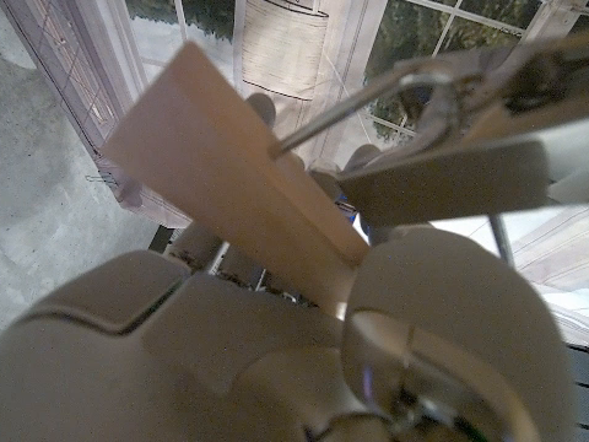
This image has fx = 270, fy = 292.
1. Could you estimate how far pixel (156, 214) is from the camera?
72.8 cm
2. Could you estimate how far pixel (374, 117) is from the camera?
40.5 cm
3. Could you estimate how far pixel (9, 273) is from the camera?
64.6 cm
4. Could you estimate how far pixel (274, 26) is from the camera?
36.8 cm
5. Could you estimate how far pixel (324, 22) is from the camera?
35.2 cm
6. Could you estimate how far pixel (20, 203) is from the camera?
63.6 cm
